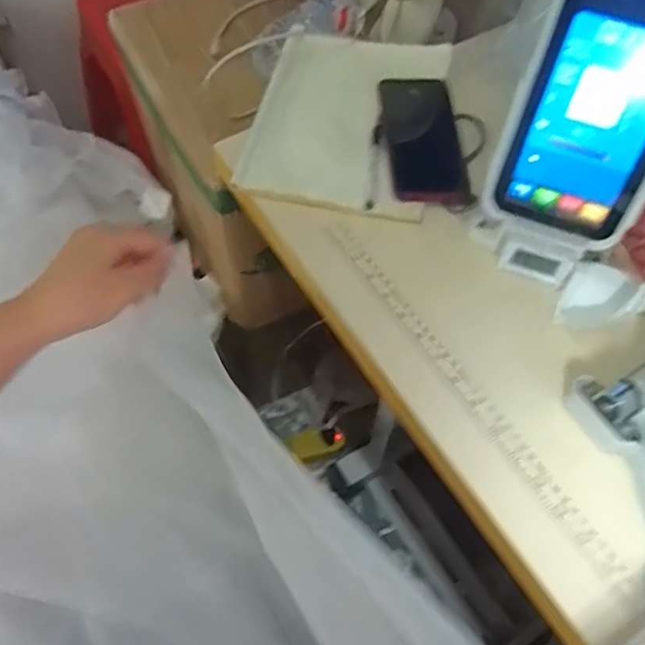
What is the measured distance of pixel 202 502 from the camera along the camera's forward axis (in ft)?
1.668

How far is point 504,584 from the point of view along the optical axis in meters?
1.014

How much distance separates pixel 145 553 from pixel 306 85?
20.23 inches

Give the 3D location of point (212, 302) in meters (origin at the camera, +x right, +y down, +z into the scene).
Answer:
(-0.174, -0.032, 0.946)

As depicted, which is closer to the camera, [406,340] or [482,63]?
[406,340]

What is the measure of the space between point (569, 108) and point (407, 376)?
25.6 centimetres

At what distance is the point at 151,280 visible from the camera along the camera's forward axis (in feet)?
1.526

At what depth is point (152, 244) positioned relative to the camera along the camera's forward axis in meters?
0.465

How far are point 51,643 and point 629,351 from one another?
0.530 meters

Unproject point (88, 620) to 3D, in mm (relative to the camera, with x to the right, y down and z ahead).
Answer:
(-189, 240, 473)

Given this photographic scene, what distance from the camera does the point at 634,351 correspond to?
1.639ft

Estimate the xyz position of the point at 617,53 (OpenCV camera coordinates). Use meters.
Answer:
(0.221, -0.202, 0.445)

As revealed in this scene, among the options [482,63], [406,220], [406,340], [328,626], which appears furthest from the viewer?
[482,63]

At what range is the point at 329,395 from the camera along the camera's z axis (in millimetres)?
1205

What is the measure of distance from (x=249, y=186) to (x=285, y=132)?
0.083m

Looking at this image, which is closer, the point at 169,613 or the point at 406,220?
the point at 169,613

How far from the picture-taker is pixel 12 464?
62.1 cm

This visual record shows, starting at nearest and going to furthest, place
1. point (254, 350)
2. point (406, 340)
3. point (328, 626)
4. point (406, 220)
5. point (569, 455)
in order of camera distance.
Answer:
point (328, 626) → point (569, 455) → point (406, 340) → point (406, 220) → point (254, 350)

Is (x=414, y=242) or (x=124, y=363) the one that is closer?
(x=414, y=242)

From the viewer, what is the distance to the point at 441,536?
43.20 inches

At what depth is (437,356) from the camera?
0.516 metres

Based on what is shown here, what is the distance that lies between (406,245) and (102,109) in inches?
41.55

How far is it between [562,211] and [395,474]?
0.762 m
